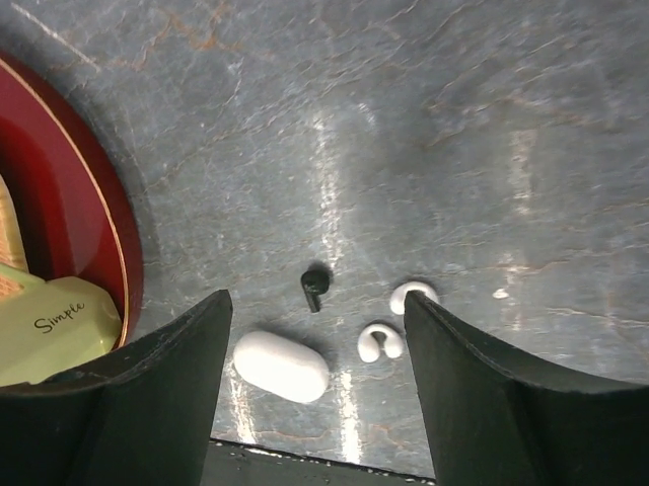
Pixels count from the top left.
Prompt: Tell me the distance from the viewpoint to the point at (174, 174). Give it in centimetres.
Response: Looks like 25 cm.

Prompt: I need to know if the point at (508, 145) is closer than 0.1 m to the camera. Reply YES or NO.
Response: NO

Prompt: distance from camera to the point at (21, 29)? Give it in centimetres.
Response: I'd say 25 cm.

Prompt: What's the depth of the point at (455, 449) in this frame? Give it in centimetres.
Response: It's about 9 cm away.

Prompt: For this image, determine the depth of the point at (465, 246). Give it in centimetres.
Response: The point at (465, 246) sits about 22 cm away.

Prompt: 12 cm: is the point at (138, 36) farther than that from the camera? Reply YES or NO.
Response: YES

